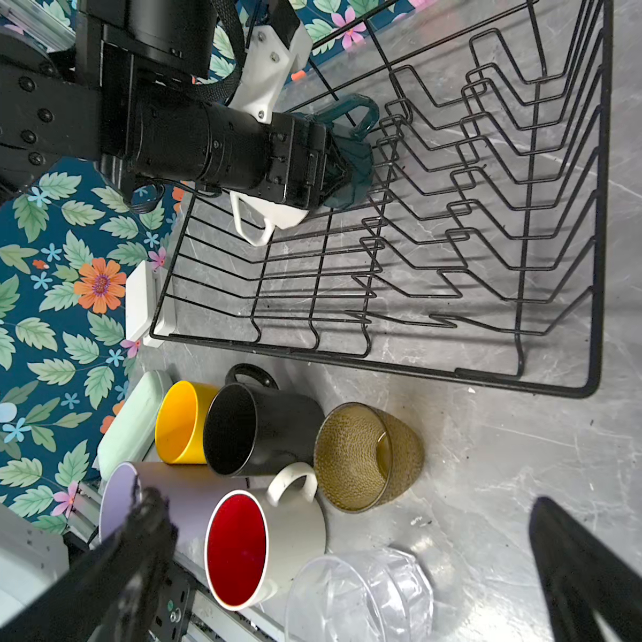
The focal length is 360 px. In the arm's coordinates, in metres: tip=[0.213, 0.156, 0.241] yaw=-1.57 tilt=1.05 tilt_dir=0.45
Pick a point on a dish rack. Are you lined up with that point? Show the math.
Dish rack: at (446, 279)
Where the gripper would land, going straight down: (536, 495)
Gap right in the picture ≈ -0.040 m
Gap up in the picture ≈ 0.174 m
Picture right, in the arm's axes = (cos(yaw), sin(yaw)) = (cos(-1.57), sin(-1.57)) = (0.001, -1.000)
Picture up, in the arm's axes = (-sin(yaw), cos(yaw)) = (1.000, 0.001)
Move = gap right × picture right + gap up × picture up = -0.040 × (0.001, -1.000) + 0.174 × (1.000, 0.001) = (0.174, 0.040) m
New position = tip + move = (0.213, 0.156) + (0.174, 0.040) = (0.387, 0.196) m
Length of the move = √(0.174² + 0.040²) = 0.179 m
Lined up (within 0.02 m)? 0.179 ≥ 0.02, so no
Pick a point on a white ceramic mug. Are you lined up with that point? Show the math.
White ceramic mug: at (267, 531)
Where the gripper would land, going straight down: (536, 495)
Gap right in the picture ≈ -0.190 m
Gap up in the picture ≈ -0.025 m
Picture right, in the arm's axes = (cos(yaw), sin(yaw)) = (cos(-1.57), sin(-1.57)) = (0.001, -1.000)
Picture up, in the arm's axes = (-sin(yaw), cos(yaw)) = (1.000, 0.001)
Move = gap right × picture right + gap up × picture up = -0.190 × (0.001, -1.000) + (-0.025) × (1.000, 0.001) = (-0.025, 0.190) m
New position = tip + move = (0.213, 0.156) + (-0.025, 0.190) = (0.188, 0.346) m
Length of the move = √((-0.025)² + 0.190²) = 0.192 m
Lined up (within 0.02 m)? 0.192 ≥ 0.02, so no
